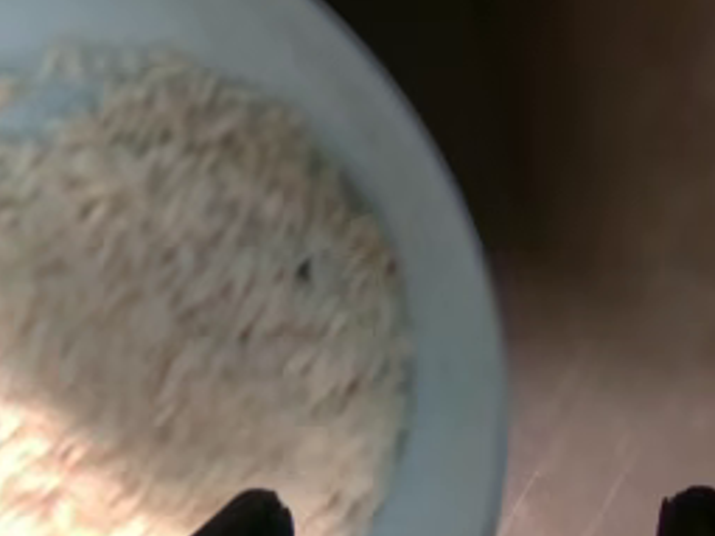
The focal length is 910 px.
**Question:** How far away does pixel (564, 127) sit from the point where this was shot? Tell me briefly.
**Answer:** The camera is 5.3 inches from pixel (564, 127).

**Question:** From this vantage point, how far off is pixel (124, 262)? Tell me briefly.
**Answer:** Approximately 5.3 inches.

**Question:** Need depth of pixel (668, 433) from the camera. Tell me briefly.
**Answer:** 5.6 inches, roughly.

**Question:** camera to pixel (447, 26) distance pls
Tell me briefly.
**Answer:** Approximately 5.2 inches.

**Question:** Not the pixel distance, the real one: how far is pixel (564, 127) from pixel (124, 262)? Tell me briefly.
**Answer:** I'd say 2.7 inches.

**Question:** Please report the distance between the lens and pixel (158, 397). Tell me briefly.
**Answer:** Estimated at 5.4 inches.

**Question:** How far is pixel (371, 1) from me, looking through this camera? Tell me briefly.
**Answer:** About 5.2 inches from the camera.

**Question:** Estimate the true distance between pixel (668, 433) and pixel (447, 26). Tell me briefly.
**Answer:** It's about 2.9 inches.

